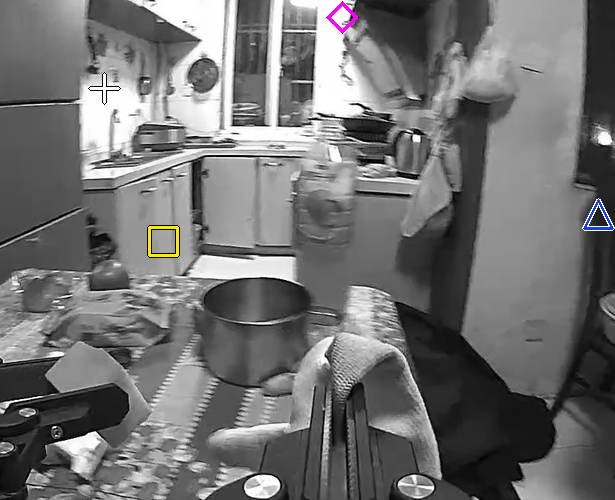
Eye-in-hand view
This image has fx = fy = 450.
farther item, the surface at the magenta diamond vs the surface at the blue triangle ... The surface at the magenta diamond
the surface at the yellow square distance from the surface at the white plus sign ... 1.11m
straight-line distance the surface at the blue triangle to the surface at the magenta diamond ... 2.64m
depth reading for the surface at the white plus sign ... 2.49m
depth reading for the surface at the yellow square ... 2.33m
